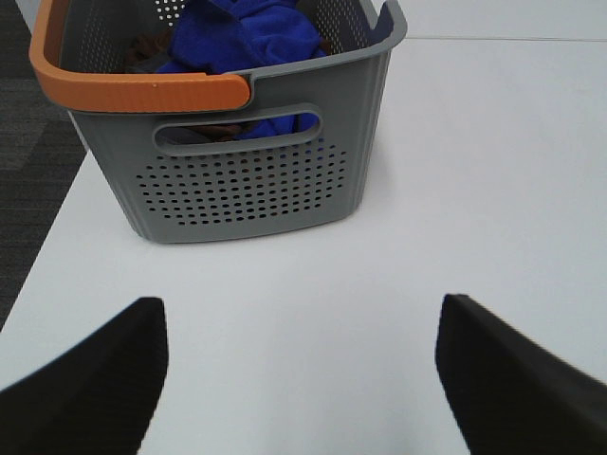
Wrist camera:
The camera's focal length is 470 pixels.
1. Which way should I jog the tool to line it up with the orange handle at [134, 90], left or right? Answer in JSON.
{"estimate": "left"}
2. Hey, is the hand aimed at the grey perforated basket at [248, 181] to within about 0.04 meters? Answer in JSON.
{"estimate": false}
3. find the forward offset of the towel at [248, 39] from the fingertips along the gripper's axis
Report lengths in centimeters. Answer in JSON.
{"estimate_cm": 39.6}
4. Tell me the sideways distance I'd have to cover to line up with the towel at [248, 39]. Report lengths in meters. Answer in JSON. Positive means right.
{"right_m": -0.047}
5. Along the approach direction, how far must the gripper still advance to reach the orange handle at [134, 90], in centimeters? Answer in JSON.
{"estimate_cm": 20.0}
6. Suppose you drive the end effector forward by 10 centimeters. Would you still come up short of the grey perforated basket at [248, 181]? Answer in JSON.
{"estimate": true}
